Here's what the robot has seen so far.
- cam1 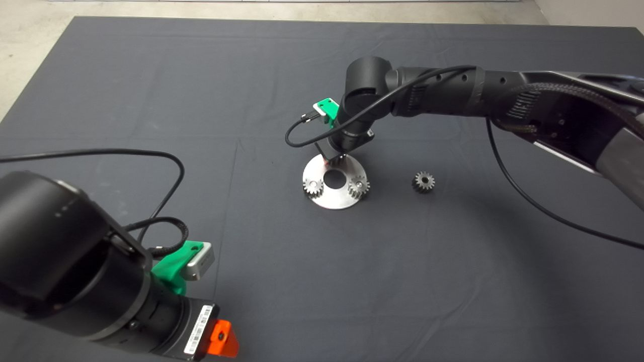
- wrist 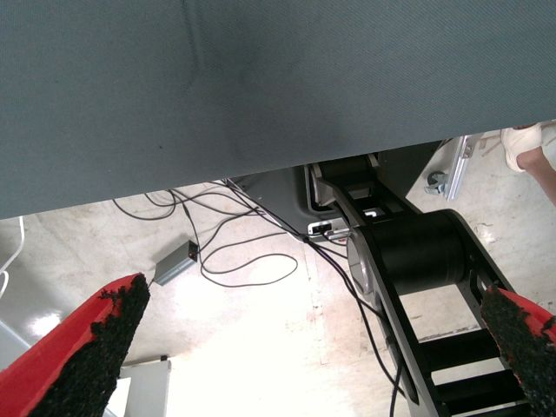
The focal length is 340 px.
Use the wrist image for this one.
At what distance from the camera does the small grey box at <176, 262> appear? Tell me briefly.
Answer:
The camera is 4.4 ft from the small grey box at <176, 262>.
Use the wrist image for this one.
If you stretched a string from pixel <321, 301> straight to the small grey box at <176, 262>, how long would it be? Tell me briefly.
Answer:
Close to 2.5 ft.
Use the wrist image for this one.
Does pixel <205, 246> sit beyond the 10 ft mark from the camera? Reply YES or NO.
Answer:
NO
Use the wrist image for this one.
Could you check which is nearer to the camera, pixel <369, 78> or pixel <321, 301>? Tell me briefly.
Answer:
Pixel <369, 78> is nearer.
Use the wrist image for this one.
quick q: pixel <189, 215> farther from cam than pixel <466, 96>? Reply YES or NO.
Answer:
YES
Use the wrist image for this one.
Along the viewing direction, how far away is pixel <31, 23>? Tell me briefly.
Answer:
0.5 ft.
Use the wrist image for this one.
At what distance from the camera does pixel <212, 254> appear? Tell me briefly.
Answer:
Maybe 4.6 ft.
